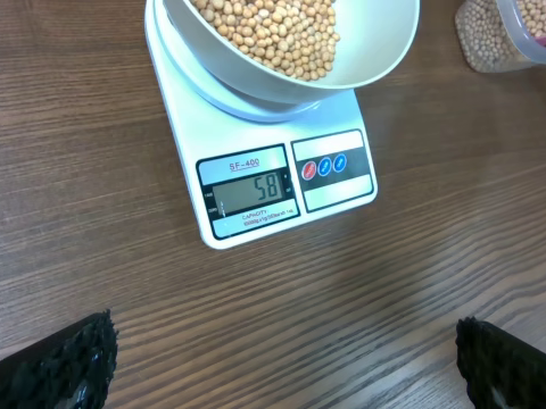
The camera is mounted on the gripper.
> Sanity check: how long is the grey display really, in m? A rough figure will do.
0.05
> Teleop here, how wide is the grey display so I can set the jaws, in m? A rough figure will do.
0.02
